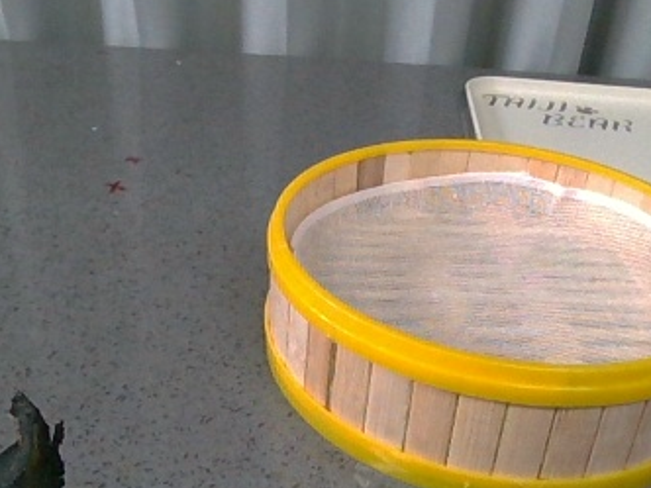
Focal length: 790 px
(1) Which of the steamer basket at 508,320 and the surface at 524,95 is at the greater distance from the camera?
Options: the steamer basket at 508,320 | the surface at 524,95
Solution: the surface at 524,95
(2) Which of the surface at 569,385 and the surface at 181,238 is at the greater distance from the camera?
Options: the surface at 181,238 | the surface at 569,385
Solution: the surface at 181,238
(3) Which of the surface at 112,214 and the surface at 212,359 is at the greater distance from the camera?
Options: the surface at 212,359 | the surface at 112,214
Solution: the surface at 112,214
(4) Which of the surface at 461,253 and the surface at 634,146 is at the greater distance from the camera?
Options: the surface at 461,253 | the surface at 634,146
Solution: the surface at 634,146
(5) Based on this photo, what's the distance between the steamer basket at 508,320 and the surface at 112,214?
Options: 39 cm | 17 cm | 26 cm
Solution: 26 cm
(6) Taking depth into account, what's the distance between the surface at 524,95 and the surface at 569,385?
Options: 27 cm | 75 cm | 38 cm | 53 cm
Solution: 53 cm
